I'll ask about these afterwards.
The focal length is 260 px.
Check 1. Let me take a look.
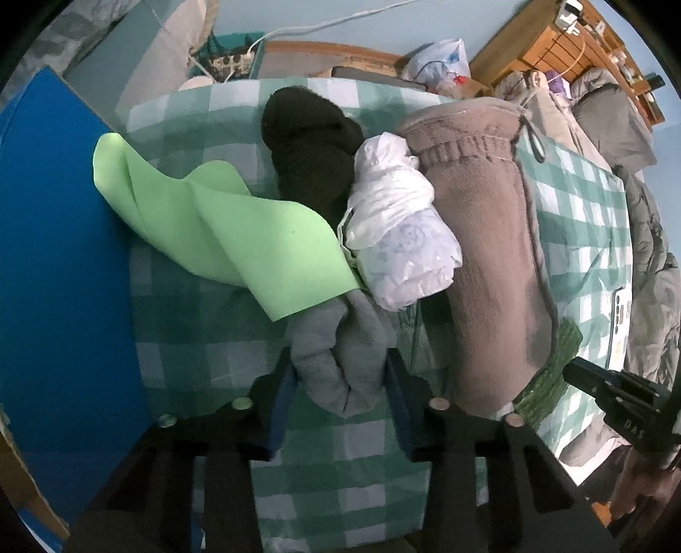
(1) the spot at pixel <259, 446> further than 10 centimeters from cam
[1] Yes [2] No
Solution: 2
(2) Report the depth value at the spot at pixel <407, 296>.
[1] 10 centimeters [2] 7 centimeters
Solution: 1
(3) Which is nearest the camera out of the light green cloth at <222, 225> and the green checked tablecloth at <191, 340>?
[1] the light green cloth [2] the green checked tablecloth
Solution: 1
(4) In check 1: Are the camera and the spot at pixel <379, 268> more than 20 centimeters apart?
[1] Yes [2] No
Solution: 2
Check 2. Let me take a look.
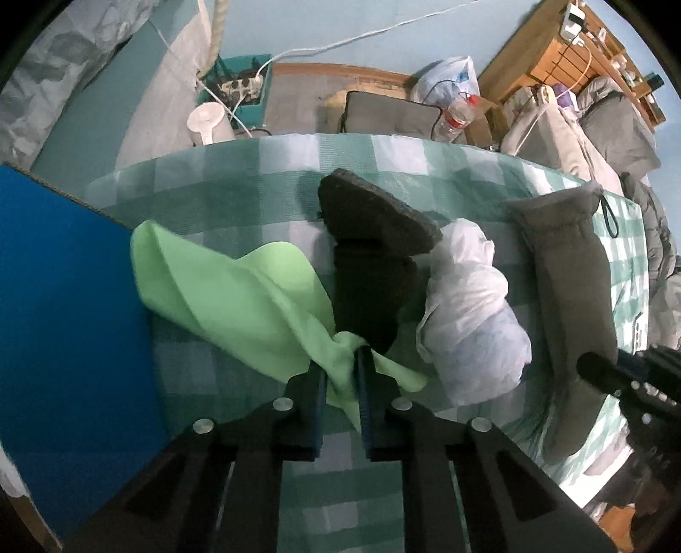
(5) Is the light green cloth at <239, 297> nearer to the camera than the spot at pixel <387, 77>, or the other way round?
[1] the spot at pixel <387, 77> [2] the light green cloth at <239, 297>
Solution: 2
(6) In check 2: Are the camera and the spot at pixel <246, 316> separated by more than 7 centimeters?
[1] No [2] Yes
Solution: 2
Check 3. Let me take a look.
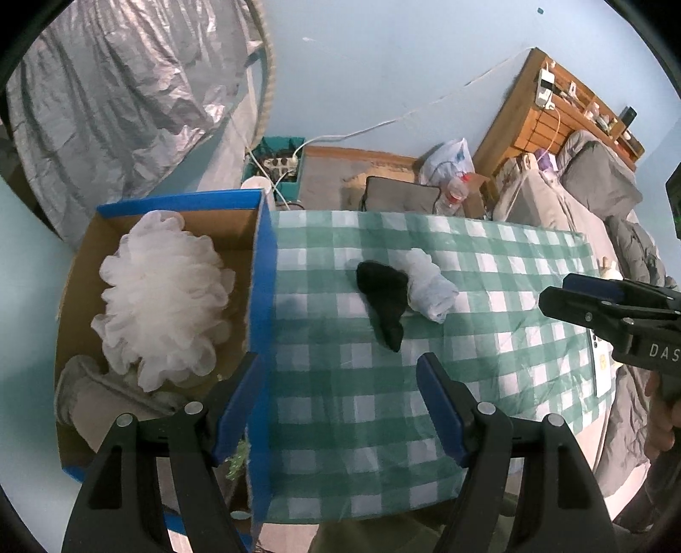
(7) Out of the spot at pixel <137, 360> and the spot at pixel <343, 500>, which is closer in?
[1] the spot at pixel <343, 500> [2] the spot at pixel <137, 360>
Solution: 2
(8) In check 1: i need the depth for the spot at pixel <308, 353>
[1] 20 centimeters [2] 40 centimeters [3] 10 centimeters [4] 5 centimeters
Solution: 3
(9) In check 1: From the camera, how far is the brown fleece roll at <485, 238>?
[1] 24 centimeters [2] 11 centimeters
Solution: 2
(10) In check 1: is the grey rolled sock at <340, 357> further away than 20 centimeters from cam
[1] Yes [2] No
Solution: 2
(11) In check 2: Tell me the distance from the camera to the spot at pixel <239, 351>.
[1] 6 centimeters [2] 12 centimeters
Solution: 2
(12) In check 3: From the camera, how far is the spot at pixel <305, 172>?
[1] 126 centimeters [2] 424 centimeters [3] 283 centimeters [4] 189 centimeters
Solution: 1
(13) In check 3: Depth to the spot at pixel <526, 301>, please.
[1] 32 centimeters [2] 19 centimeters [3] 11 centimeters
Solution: 1
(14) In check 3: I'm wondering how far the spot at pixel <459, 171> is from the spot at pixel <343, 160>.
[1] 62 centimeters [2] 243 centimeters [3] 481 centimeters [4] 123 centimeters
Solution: 1
